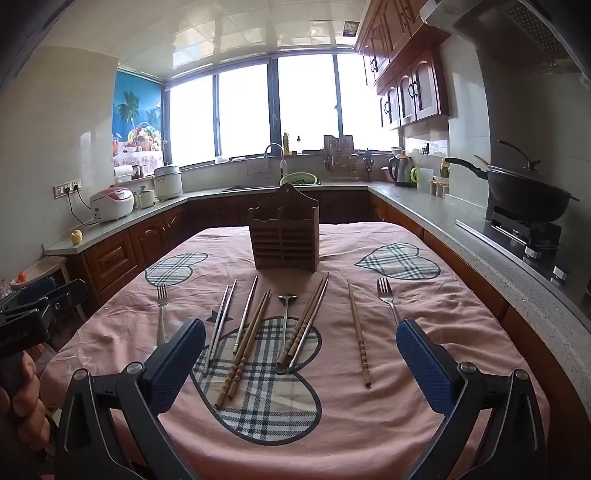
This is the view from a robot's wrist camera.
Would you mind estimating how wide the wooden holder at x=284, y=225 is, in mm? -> Just about 143 mm.
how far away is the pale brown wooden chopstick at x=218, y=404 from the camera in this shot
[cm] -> It's 19.2 cm away.
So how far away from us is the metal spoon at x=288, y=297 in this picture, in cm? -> Roughly 38.4 cm from the viewpoint.
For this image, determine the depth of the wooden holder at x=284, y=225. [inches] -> The camera is 17.5 in from the wooden holder at x=284, y=225.
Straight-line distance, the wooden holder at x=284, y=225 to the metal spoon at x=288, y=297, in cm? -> About 14.3 cm apart.
